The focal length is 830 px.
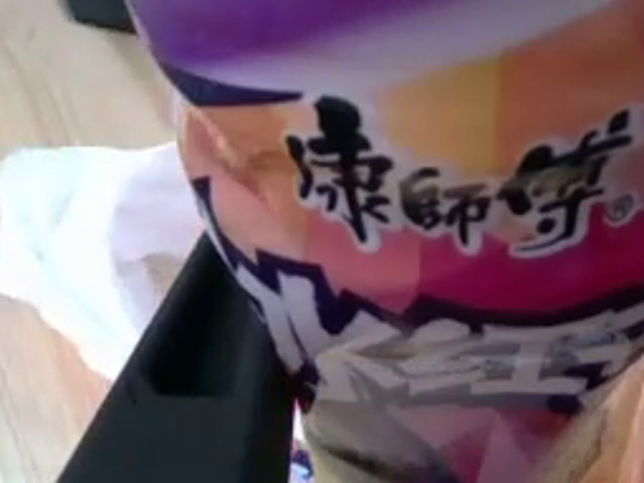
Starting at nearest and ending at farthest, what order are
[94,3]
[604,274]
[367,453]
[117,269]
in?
1. [604,274]
2. [367,453]
3. [117,269]
4. [94,3]

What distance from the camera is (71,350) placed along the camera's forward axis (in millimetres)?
473

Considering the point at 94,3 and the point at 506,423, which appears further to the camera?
the point at 94,3

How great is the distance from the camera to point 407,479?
0.10m

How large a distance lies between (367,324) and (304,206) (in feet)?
0.05

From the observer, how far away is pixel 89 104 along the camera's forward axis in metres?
0.73

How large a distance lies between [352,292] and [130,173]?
0.42 meters

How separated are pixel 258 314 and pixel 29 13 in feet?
2.78

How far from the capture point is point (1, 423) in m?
0.42

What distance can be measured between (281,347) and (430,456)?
21mm

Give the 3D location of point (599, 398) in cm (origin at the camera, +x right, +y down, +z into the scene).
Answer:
(3.0, 1.7, 8.8)

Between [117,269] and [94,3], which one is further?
[94,3]

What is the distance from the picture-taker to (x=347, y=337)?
0.264 ft

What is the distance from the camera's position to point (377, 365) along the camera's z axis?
8.3 cm

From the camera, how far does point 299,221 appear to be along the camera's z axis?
0.07 meters

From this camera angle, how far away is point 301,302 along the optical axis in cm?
8.0

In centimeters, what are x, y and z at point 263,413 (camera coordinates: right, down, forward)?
(-0.5, 1.7, 8.4)
